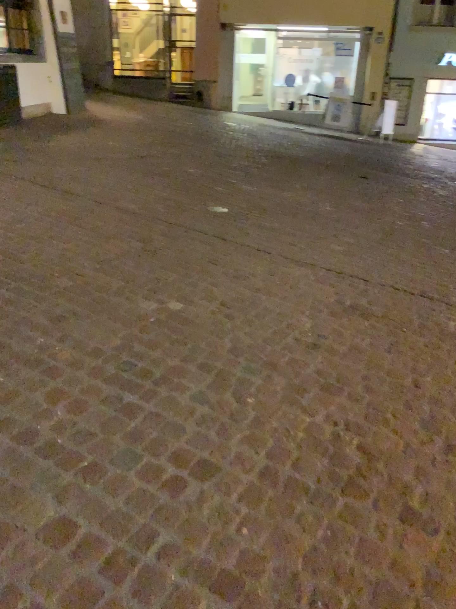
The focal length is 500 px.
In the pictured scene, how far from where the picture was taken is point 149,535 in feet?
4.71

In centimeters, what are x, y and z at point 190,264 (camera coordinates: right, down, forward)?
(-25, -23, 341)

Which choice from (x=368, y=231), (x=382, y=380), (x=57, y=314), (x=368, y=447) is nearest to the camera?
(x=368, y=447)

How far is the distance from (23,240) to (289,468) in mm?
2563

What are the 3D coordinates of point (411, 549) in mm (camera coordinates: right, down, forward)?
(543, 742, 1486)

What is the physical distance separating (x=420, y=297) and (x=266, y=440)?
6.45 feet

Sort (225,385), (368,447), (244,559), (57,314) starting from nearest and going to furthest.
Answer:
1. (244,559)
2. (368,447)
3. (225,385)
4. (57,314)

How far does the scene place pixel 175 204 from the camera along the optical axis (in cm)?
474

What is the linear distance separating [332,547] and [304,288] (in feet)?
6.46

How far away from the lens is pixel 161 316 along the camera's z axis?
267cm

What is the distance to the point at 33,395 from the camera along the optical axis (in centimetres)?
197

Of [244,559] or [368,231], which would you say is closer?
[244,559]

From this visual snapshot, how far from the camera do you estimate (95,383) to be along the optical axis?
2080 millimetres

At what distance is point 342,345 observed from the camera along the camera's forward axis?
2.60 m

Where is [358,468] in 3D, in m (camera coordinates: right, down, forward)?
(0.46, 0.60, 1.77)

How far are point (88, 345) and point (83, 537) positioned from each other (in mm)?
1058

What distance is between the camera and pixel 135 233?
12.7ft

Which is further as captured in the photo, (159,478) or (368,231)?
(368,231)

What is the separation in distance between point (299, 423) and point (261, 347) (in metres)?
0.60

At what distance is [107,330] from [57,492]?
1021 mm

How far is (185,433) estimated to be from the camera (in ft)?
6.10

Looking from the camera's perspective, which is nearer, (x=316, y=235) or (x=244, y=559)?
(x=244, y=559)

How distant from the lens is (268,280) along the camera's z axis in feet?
10.8
